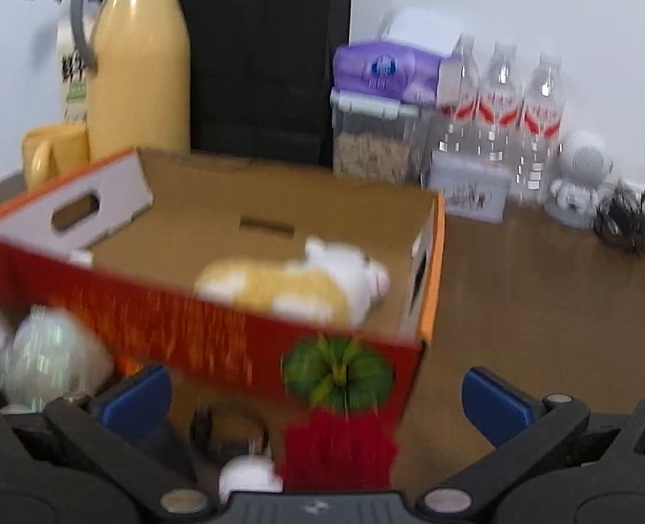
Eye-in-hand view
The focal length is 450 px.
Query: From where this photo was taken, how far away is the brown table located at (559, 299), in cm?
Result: 37.9 cm
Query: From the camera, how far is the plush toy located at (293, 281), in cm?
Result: 25.9 cm
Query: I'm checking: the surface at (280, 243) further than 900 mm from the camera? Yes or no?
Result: no
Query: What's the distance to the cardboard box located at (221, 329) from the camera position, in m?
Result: 0.224 m
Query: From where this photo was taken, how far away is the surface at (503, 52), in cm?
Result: 53.5 cm
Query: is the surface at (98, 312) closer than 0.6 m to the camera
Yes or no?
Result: yes
